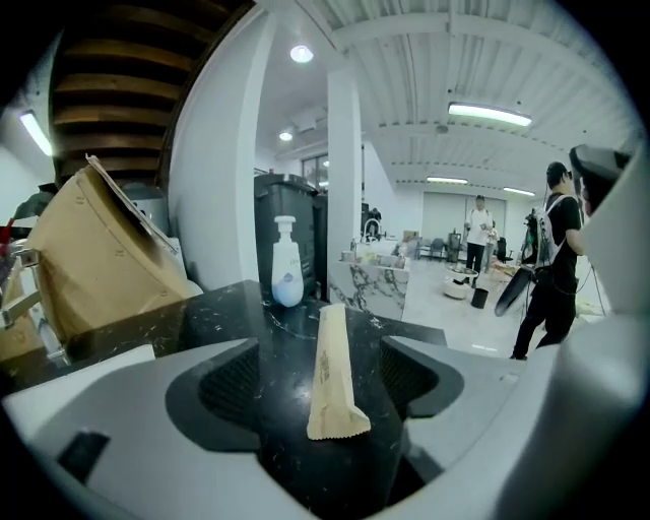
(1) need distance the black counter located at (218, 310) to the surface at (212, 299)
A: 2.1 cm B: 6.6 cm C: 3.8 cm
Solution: B: 6.6 cm
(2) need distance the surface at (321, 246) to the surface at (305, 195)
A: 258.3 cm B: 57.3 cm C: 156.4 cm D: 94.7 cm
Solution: B: 57.3 cm
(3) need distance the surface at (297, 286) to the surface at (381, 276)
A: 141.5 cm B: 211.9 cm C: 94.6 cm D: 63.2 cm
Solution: D: 63.2 cm
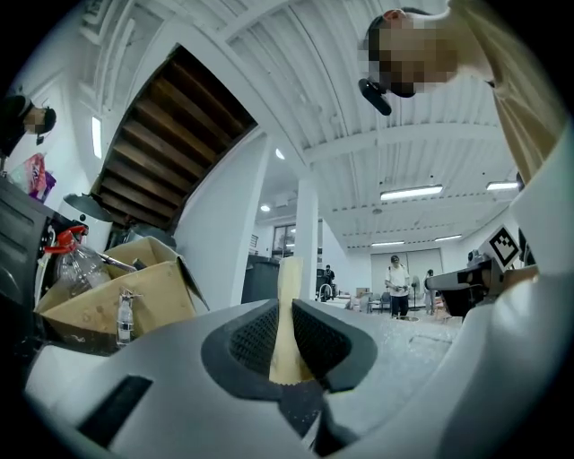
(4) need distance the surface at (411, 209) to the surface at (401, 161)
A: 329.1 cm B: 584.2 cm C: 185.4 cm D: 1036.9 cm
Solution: C: 185.4 cm
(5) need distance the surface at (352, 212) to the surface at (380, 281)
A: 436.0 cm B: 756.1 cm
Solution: A: 436.0 cm
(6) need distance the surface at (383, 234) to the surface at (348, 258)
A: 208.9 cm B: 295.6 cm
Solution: A: 208.9 cm
